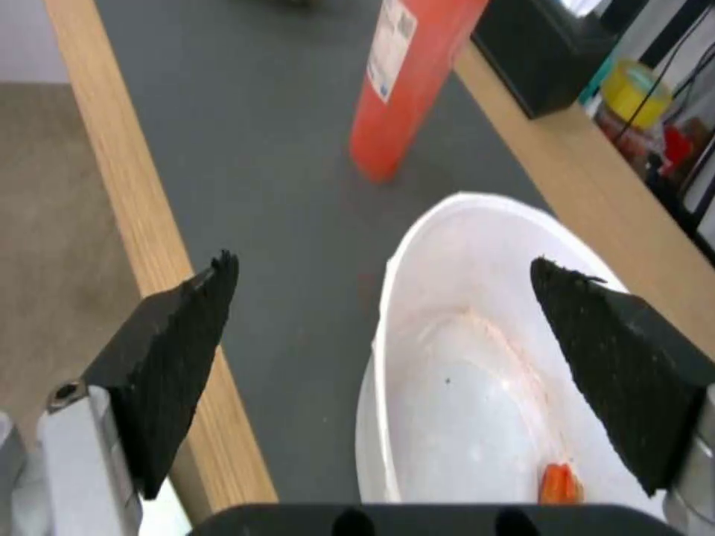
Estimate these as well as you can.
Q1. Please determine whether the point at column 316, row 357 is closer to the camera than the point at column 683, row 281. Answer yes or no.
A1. Yes.

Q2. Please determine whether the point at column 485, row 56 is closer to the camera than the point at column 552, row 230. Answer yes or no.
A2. No.

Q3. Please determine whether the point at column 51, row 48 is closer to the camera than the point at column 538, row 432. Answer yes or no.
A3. No.

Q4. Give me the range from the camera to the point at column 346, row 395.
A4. Around 26 cm.

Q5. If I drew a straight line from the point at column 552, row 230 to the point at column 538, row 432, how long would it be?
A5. Around 13 cm.

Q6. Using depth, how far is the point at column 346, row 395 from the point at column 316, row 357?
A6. Around 3 cm.

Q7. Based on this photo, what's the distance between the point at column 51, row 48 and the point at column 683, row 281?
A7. Around 151 cm.

